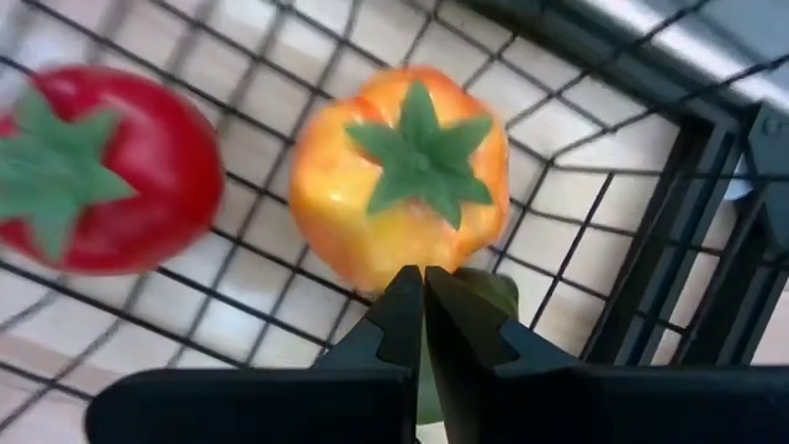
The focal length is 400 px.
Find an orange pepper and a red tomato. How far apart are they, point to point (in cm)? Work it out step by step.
Orange pepper: pixel (367, 242), depth ≈ 12.4 cm
Red tomato: pixel (132, 232), depth ≈ 12.2 cm
Offset in the image plane ≈ 7.3 cm
Depth offset = 12.4 - 12.2 = 0.2 cm
Distance = √(offset in the image plane² + depth offset²) = √(7.3² + 0.2²) = 7.3 cm
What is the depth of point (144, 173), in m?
0.12
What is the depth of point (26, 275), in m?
0.17
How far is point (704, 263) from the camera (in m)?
0.21
